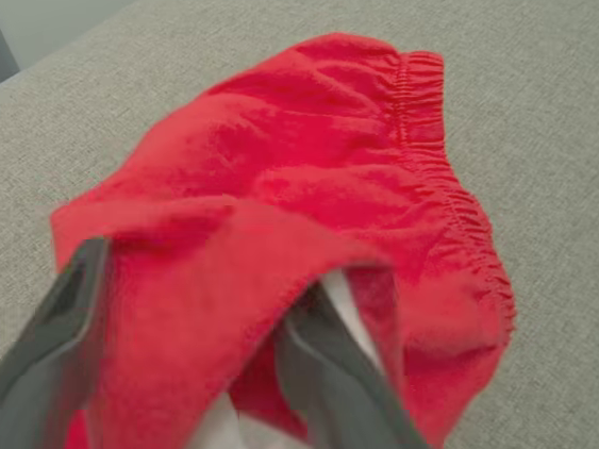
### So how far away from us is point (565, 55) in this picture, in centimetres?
33.1 centimetres, roughly.

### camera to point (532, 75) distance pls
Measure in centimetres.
It's about 31.8 centimetres away.

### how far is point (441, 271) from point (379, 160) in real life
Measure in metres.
Roughly 0.059 metres in a straight line.

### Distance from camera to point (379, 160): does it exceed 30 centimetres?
No

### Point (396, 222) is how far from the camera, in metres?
About 0.189 metres from the camera.

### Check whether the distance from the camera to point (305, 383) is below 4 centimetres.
No

